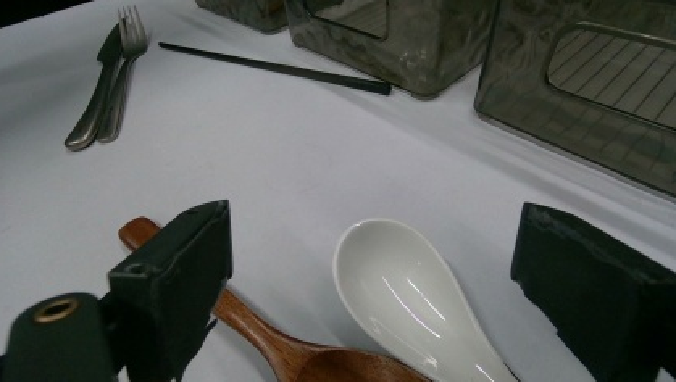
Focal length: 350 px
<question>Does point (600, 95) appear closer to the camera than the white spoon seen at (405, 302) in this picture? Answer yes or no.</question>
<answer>no</answer>
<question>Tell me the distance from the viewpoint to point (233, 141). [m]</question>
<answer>~0.221 m</answer>
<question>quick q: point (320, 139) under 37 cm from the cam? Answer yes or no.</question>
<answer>yes</answer>
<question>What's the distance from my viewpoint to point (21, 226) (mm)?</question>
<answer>~191 mm</answer>
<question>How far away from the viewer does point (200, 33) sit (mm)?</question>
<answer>~349 mm</answer>
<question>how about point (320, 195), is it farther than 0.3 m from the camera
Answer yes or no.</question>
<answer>no</answer>
